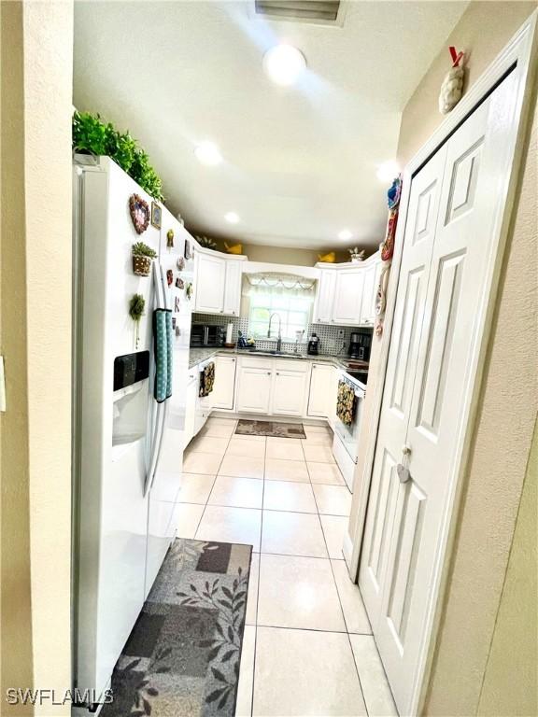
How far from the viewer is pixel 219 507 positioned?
2160mm

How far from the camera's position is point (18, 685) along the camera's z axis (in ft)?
2.17

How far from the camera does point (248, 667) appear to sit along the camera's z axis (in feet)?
3.79

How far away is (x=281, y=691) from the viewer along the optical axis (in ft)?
3.55

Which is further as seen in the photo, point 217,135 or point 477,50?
point 217,135

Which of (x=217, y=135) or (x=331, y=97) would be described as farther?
(x=217, y=135)

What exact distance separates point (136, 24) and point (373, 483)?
2.37 meters

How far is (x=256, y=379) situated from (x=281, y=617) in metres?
2.79

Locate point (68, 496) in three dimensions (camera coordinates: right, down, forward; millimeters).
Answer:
(-547, 376, 764)

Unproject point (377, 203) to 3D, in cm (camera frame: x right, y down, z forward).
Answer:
(103, -147, 264)

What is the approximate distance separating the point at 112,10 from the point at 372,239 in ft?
10.9

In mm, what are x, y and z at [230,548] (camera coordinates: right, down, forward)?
(-246, 1204, 1773)

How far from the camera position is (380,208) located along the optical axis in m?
2.77

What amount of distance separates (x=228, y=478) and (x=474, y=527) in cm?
216

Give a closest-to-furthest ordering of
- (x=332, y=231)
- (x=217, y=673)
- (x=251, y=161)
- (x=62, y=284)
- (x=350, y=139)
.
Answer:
(x=62, y=284) → (x=217, y=673) → (x=350, y=139) → (x=251, y=161) → (x=332, y=231)

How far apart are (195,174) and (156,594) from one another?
294cm

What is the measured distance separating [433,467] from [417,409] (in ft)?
0.75

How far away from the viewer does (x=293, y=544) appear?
1848 mm

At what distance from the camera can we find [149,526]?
4.17 feet

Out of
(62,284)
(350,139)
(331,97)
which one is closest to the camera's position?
(62,284)

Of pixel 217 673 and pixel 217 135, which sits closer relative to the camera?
pixel 217 673

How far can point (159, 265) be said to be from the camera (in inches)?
44.1

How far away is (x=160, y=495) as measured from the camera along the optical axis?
1.37 metres
